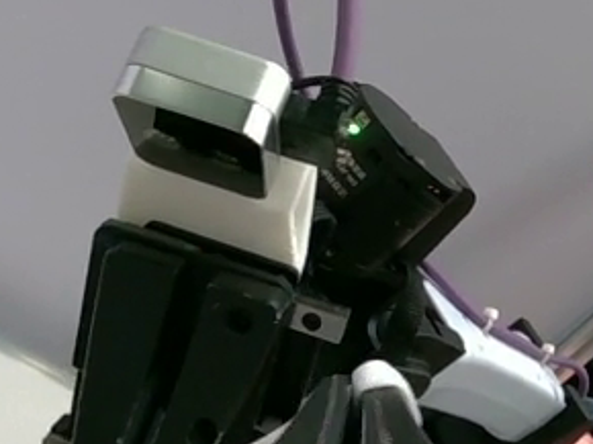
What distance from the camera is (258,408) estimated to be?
0.230 metres

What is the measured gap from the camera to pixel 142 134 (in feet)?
0.736

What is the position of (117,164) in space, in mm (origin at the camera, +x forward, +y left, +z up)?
(785, 168, 52)

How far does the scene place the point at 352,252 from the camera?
0.995ft

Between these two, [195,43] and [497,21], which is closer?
[195,43]

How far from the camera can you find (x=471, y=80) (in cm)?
70.1

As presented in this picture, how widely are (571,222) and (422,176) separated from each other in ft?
1.677

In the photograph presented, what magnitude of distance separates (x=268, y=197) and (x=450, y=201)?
0.088 metres

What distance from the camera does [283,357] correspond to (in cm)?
24.4

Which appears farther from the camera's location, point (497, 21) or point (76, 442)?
point (497, 21)

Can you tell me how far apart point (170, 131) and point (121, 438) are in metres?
0.085

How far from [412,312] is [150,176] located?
0.144m

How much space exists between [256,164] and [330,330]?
58 mm

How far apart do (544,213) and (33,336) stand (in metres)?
0.559

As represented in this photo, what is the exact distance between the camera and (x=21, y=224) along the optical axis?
0.830 meters

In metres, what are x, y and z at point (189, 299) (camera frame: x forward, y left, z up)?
(0.231, 0.030, -0.022)

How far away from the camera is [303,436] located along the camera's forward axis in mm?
110

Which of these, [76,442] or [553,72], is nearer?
[76,442]

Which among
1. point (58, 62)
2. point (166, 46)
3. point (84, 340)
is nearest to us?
point (166, 46)

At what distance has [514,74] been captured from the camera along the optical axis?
2.273 ft

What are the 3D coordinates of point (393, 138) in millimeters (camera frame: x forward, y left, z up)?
(287, -35, 29)

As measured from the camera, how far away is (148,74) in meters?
0.210

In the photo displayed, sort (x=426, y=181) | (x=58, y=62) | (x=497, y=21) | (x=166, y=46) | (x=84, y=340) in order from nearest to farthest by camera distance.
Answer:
(x=166, y=46)
(x=84, y=340)
(x=426, y=181)
(x=497, y=21)
(x=58, y=62)
